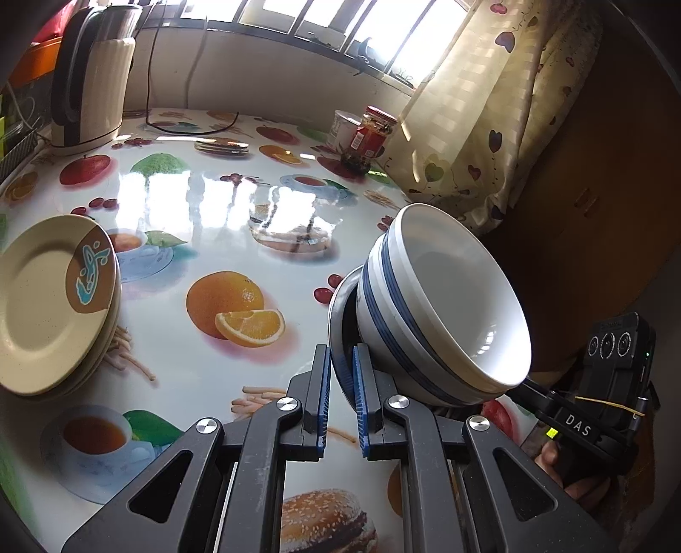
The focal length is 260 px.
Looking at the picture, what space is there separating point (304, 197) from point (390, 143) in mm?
418

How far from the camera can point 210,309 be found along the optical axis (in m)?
0.184

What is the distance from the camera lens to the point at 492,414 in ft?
0.770

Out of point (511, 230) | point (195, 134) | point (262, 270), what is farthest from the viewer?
point (511, 230)

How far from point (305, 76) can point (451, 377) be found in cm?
68.3

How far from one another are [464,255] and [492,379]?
9.9 centimetres

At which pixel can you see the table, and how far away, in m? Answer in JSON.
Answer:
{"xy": [204, 213], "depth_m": 0.245}

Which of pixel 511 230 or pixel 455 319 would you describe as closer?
pixel 455 319

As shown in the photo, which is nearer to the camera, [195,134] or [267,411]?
[267,411]

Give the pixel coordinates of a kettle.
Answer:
(94, 77)

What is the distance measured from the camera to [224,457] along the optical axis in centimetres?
6.2

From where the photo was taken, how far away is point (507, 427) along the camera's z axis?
0.755 ft

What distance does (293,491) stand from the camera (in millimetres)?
126

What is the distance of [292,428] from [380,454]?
2.8cm

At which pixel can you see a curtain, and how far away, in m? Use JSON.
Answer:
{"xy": [468, 111], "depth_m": 0.476}

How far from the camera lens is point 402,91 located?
0.589m

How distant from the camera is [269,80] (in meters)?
0.464

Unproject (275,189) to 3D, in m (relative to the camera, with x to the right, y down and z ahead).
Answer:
(-0.085, -0.129, 0.328)

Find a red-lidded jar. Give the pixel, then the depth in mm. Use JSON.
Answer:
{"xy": [375, 132], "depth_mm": 423}

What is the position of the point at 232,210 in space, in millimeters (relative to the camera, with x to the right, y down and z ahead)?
(-118, -83, 266)

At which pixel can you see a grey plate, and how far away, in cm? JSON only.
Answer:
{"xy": [341, 315], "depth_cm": 12.9}

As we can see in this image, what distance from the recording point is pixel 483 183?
658 mm
